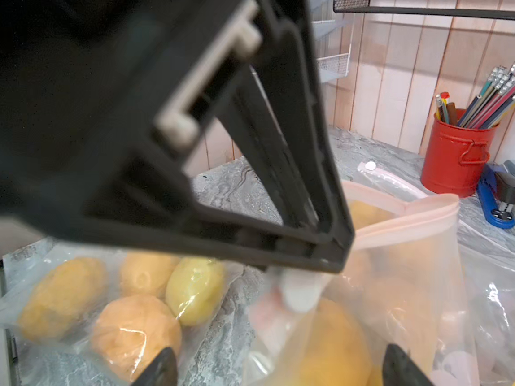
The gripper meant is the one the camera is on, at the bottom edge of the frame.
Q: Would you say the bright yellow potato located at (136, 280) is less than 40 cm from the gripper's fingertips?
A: yes
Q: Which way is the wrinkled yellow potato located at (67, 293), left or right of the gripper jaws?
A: left
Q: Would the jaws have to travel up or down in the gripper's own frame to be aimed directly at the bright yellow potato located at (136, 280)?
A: down
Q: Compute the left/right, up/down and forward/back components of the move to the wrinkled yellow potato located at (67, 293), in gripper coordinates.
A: left: 21.5 cm, down: 13.0 cm, forward: 16.1 cm
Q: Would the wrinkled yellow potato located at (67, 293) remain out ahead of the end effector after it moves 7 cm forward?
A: yes
